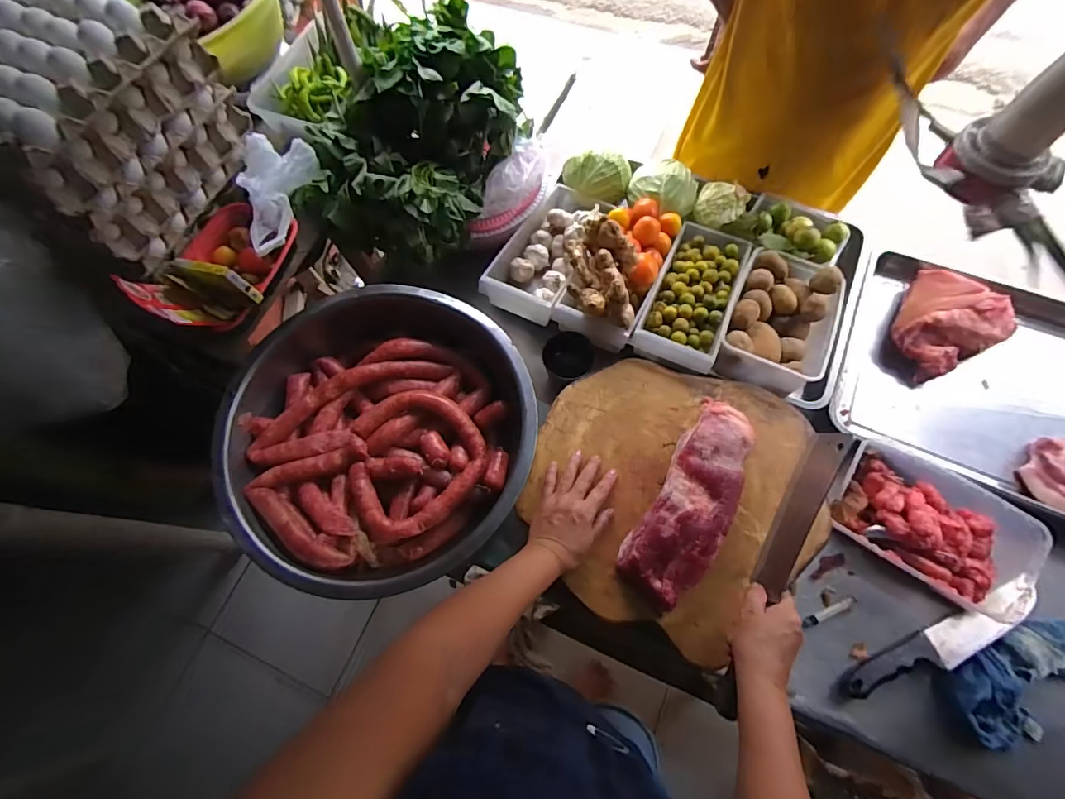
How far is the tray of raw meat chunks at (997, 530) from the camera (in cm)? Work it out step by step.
Opposite edges: (838, 475), (1034, 587)
Physical size ≈ 32.4 cm
Size in the image = sqrt((1034 - 838)^2 + (587 - 475)^2) = 226 px
Focal length ≈ 490 px
Distance = focal length * physical size / size in the image = 490 * 32.4 / 226 = 70.2 cm
